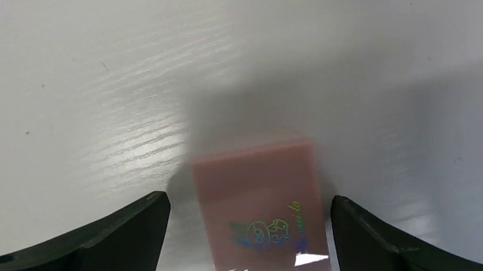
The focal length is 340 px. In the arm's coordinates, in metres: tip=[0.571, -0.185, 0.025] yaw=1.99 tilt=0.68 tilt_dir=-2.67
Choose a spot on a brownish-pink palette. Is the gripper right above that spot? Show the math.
Brownish-pink palette: at (258, 193)
Where the gripper would land: (247, 201)
Offset right in the image ~ 0.006 m
Offset up in the image ~ 0.008 m
Image right, in the arm's axes = (cos(yaw), sin(yaw)) = (cos(1.99), sin(1.99)) = (-0.407, 0.913)
Image up, in the arm's axes = (-sin(yaw), cos(yaw)) = (-0.913, -0.407)
Move = offset right * image right + offset up * image up = 0.006 * (-0.407, 0.913) + 0.008 * (-0.913, -0.407) = (-0.010, 0.002) m
Goal = tip + move = (0.571, -0.185) + (-0.010, 0.002) = (0.561, -0.183) m
Length of the move = sqrt((-0.010)**2 + 0.002**2) = 0.010 m
Lined up (within 0.02 m)? 0.010 < 0.02, so yes
